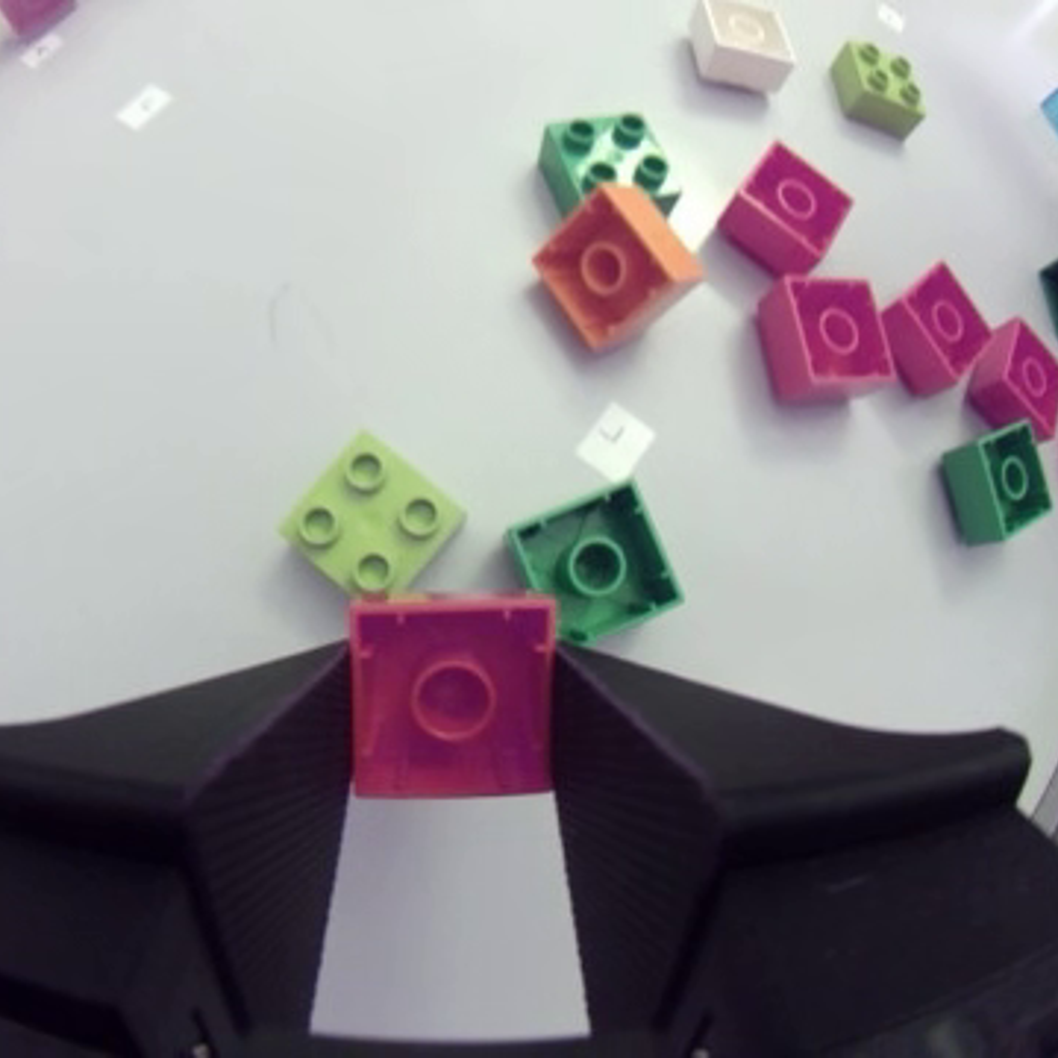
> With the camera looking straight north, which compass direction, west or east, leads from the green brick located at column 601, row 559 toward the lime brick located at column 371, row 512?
West.
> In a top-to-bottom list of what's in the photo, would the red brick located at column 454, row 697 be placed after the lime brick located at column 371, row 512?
Yes.
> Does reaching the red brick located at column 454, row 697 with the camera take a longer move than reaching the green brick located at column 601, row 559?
No.
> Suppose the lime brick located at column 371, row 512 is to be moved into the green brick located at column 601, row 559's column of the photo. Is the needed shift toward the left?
No.
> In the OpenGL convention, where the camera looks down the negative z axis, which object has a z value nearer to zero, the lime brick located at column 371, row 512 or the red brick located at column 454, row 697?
The red brick.
